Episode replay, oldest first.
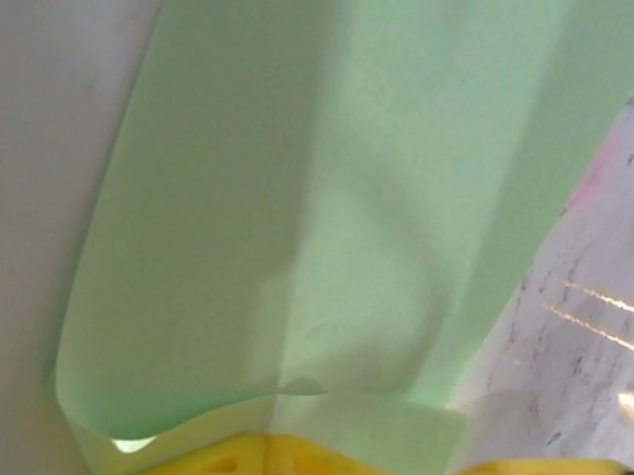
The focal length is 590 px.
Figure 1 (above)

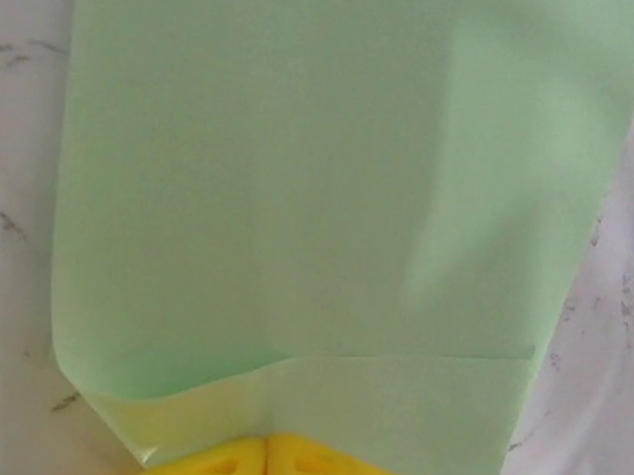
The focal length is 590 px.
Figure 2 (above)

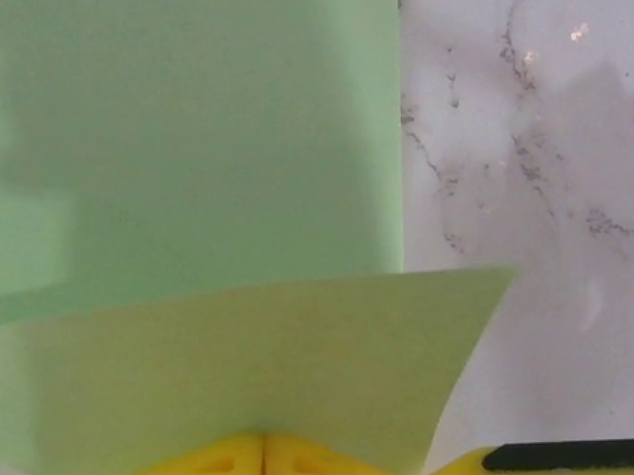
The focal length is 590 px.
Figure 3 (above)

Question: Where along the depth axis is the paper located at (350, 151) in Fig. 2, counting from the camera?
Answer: The paper located at (350, 151) in Fig. 2 sits about 86 mm away.

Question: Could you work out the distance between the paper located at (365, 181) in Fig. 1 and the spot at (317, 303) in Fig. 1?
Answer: That's roughly 19 mm.

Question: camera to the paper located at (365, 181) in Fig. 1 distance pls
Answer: It's 85 mm away.

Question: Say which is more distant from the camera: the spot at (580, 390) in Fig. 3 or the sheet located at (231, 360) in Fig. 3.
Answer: Farther: the spot at (580, 390) in Fig. 3

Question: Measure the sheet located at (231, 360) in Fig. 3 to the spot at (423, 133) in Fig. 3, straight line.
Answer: Around 59 mm, point to point.

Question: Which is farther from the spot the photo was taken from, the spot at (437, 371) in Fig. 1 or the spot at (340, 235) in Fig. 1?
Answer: The spot at (437, 371) in Fig. 1 is further.

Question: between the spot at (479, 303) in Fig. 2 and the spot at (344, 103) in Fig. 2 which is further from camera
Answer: The farther one is the spot at (479, 303) in Fig. 2.

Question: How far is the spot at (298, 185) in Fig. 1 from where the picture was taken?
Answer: I'd estimate 75 mm.

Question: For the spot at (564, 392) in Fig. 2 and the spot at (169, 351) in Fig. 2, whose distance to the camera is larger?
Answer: I think the spot at (564, 392) in Fig. 2.

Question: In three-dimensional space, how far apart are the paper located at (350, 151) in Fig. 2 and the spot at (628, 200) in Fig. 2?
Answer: It comes to 80 mm.

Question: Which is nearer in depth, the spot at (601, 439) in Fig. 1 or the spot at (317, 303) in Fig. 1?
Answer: I'd say the spot at (317, 303) in Fig. 1.

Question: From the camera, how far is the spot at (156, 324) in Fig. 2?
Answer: Depth: 72 mm.

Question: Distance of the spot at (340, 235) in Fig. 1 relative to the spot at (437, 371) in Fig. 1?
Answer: Estimated: 55 mm.

